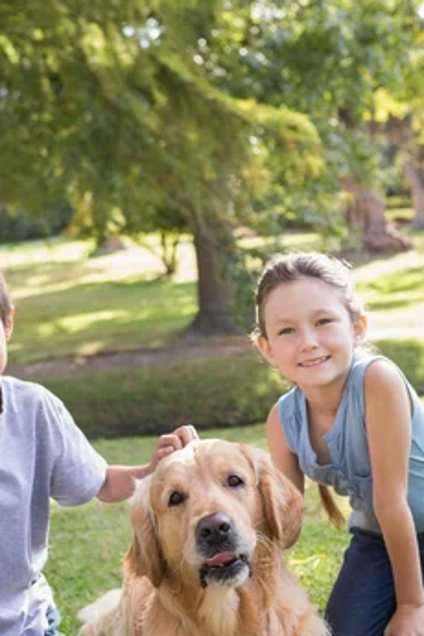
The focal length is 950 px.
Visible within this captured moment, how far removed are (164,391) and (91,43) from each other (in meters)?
4.94

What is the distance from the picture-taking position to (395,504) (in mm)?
3389

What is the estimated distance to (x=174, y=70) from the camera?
9.25 meters

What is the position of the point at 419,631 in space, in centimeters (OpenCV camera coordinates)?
(73, 111, 333)

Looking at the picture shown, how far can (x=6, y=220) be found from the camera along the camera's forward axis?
11.4 m

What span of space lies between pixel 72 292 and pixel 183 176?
1631 cm

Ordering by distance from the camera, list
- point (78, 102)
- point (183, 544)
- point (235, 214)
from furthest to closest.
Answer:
point (235, 214) → point (78, 102) → point (183, 544)

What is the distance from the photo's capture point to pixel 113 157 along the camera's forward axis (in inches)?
376

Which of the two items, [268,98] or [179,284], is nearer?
[268,98]

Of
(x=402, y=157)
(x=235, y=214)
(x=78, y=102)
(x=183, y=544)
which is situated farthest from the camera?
(x=402, y=157)

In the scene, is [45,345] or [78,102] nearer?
[78,102]

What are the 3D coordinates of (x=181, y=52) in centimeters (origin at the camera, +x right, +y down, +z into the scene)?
(-31, -262, 958)

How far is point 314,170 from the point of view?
36.6 ft

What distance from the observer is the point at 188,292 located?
22719 mm

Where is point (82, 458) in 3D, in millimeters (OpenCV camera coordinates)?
(-464, 500, 3342)

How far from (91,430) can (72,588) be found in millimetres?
6646

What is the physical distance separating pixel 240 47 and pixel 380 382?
12457 mm

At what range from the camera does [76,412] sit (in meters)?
12.1

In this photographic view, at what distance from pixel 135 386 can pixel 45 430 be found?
370 inches

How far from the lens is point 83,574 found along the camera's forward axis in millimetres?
5304

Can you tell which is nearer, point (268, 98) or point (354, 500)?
point (354, 500)

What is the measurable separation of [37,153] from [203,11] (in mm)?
3365

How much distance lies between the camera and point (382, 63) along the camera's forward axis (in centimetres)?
1521
